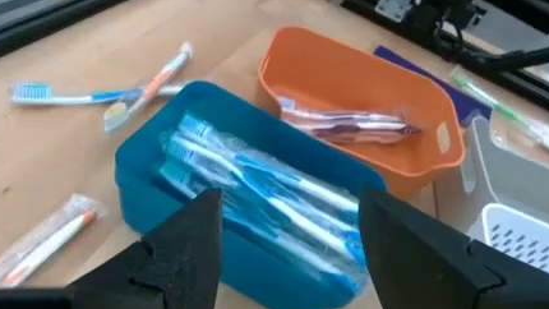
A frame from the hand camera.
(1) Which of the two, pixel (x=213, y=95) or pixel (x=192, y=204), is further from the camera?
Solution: pixel (x=213, y=95)
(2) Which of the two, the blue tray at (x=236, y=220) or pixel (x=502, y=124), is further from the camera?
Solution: pixel (x=502, y=124)
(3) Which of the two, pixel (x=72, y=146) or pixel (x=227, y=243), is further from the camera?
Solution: pixel (x=72, y=146)
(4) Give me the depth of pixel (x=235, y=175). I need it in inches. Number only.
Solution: 12.0
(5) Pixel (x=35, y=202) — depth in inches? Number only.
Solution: 11.7
